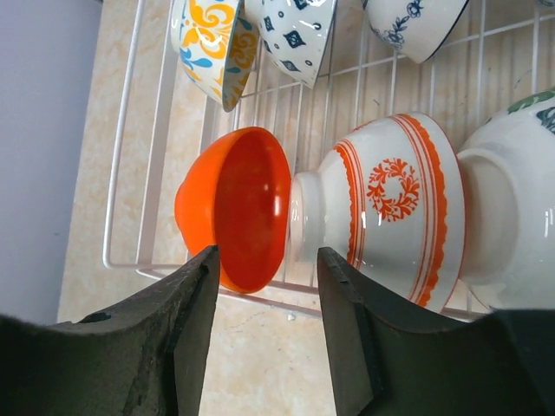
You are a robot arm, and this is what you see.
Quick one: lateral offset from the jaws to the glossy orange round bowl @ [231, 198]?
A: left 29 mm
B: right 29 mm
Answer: A
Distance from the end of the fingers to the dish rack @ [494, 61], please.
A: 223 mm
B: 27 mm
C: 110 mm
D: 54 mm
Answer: A
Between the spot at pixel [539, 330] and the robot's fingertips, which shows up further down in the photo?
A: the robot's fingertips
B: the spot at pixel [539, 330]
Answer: B
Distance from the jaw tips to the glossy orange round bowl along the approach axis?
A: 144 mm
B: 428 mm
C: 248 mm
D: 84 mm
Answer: D
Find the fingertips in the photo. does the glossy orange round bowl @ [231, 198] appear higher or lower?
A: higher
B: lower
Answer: A
